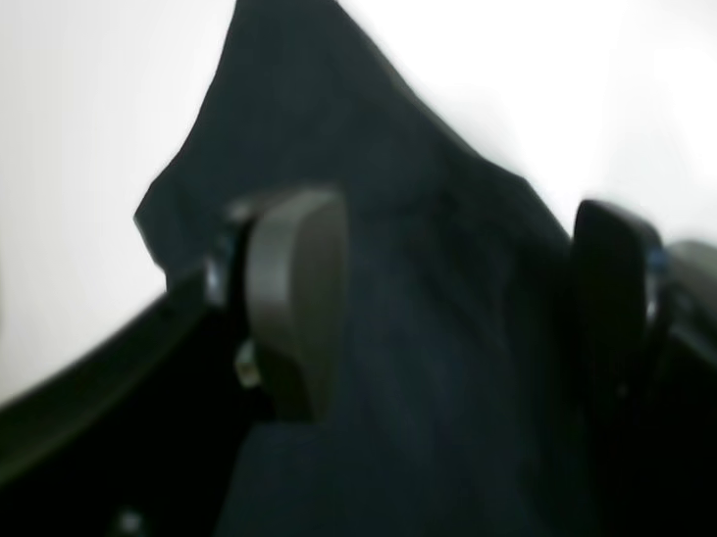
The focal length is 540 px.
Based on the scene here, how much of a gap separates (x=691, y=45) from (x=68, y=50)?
0.412 m

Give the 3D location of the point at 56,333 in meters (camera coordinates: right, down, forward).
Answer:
(-0.233, 0.052, 0.470)

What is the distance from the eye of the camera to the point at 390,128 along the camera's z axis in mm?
202

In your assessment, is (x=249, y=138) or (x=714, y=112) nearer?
(x=714, y=112)

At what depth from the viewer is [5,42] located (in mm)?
500

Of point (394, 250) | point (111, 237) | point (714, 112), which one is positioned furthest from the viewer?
point (111, 237)

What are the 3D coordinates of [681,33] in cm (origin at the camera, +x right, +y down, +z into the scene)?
(9.0, -6.6, 13.7)

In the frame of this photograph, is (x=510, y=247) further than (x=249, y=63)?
No

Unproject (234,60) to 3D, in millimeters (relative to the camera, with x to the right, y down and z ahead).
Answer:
(-58, -101, 277)

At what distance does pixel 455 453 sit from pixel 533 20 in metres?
0.144

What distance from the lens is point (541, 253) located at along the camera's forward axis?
153mm

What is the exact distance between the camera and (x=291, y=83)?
0.249 meters

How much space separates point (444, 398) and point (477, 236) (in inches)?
2.14

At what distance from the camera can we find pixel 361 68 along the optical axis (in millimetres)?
219

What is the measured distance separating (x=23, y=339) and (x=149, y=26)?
1.058 feet

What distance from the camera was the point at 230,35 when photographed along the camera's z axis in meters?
0.279

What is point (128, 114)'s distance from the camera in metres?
0.361

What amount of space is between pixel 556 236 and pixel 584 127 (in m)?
0.036

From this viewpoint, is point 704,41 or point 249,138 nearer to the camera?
point 704,41

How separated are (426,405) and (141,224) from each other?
24.1 centimetres

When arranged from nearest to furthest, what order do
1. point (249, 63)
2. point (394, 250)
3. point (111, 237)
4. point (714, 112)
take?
point (714, 112), point (394, 250), point (249, 63), point (111, 237)

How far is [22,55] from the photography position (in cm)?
47.5

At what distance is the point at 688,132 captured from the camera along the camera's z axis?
0.450 feet
